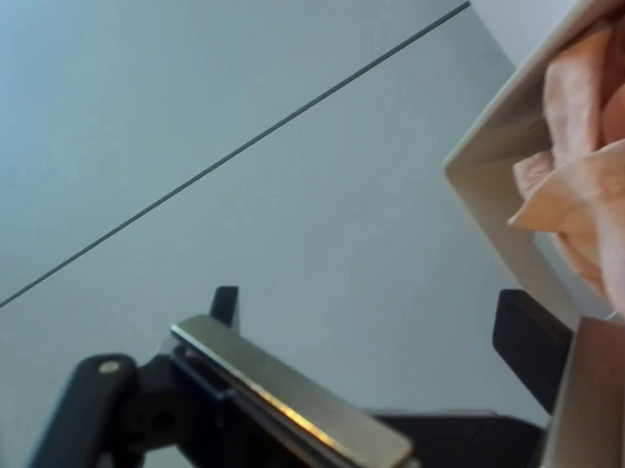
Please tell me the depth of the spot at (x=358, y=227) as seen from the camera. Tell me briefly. Depth: 64.0 centimetres.
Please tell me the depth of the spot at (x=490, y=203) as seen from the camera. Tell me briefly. Depth: 43.2 centimetres.
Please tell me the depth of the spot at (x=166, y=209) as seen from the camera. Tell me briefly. Depth: 69.9 centimetres.
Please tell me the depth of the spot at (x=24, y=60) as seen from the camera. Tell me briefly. Depth: 72.8 centimetres.
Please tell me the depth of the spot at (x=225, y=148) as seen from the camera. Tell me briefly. Depth: 69.3 centimetres.
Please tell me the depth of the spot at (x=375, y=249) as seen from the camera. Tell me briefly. Depth: 63.4 centimetres.
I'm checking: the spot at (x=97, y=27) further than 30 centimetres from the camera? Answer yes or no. Yes
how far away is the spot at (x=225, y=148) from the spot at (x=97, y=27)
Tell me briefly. My estimate is 28.2 centimetres.
